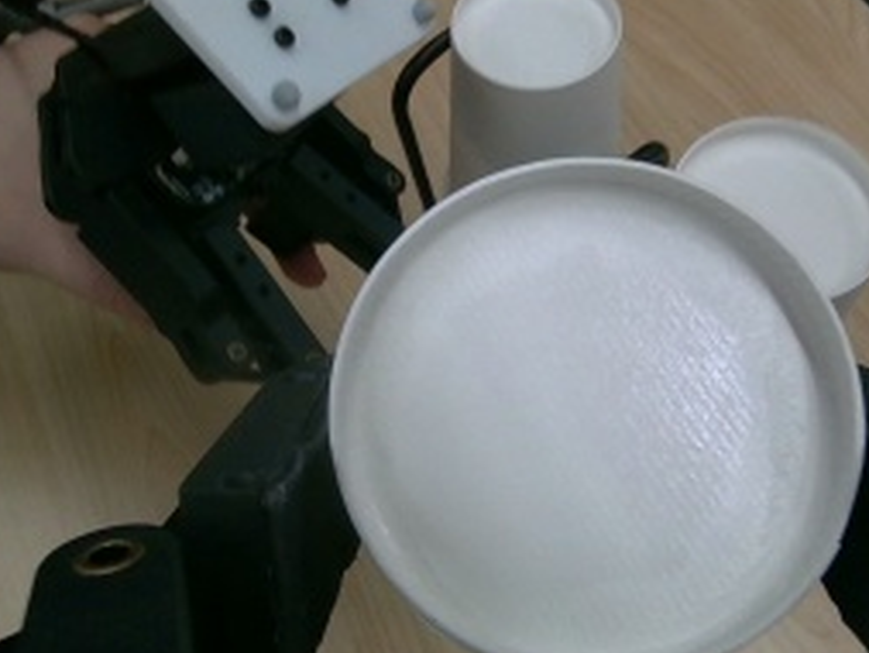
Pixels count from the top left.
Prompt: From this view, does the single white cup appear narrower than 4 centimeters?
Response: no

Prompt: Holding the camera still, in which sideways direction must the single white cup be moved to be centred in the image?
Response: left

